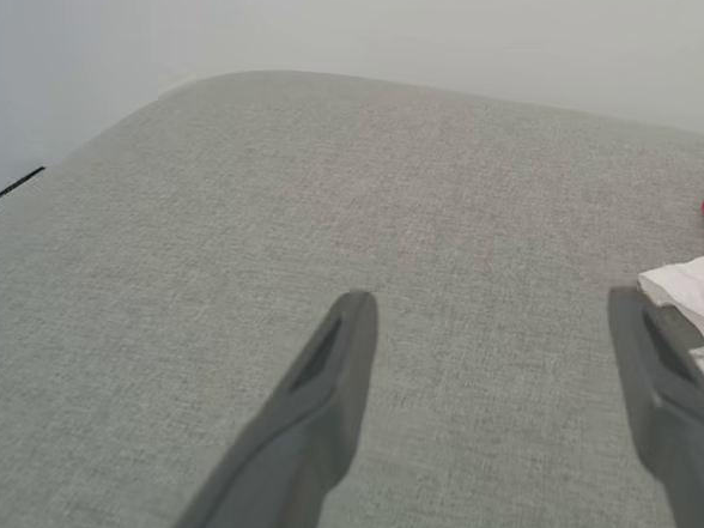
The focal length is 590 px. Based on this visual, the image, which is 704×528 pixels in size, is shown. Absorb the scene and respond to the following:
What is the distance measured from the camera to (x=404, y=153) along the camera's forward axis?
1.178ft

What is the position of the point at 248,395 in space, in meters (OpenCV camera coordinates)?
(-0.036, 0.047, 0.233)

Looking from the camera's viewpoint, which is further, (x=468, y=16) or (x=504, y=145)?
(x=468, y=16)

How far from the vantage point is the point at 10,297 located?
299 mm

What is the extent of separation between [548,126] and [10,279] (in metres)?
0.31

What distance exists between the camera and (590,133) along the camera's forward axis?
0.36 meters

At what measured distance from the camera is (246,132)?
1.333 ft

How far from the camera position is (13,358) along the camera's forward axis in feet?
0.88

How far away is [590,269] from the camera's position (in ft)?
0.84

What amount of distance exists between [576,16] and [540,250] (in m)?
0.40

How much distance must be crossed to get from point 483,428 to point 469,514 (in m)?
0.03

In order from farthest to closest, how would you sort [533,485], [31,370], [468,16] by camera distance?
1. [468,16]
2. [31,370]
3. [533,485]

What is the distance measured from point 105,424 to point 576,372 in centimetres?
17.0

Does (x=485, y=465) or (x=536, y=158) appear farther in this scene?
(x=536, y=158)

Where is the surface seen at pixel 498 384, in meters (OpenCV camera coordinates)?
(0.054, 0.046, 0.218)

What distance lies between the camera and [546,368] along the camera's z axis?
220mm

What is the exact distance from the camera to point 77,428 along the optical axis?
23.8 cm

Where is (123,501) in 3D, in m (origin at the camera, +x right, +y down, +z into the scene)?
(-0.070, 0.075, 0.214)

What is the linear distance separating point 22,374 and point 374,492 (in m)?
0.15

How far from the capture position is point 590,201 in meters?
0.30

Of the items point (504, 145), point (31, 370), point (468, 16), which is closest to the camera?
point (31, 370)

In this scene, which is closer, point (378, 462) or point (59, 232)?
point (378, 462)

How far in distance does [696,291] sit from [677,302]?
0.035 ft
